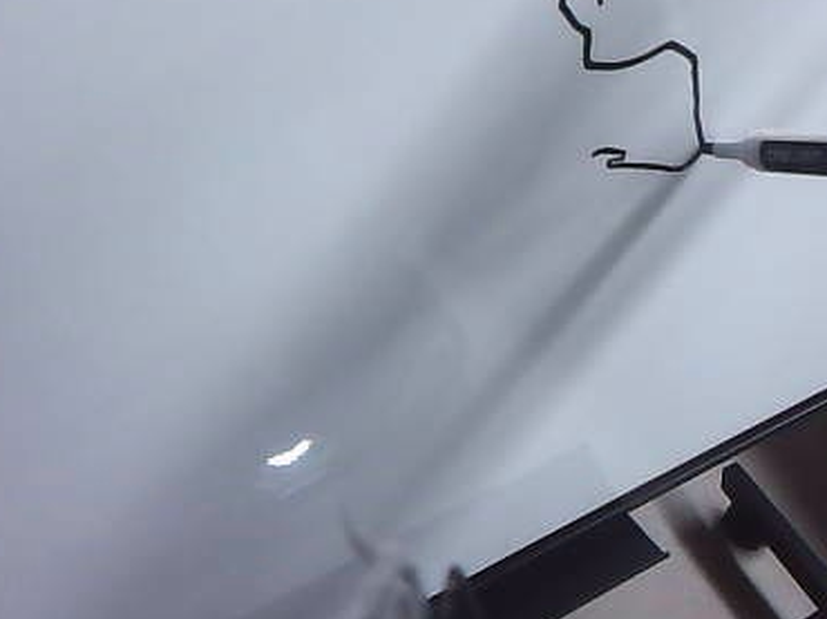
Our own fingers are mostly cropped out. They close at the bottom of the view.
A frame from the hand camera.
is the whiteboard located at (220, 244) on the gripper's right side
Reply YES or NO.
NO.
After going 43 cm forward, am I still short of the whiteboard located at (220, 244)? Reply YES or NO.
NO.
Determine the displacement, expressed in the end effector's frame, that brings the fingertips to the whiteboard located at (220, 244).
Left: 7.9 cm, down: 7.2 cm and forward: 18.3 cm.
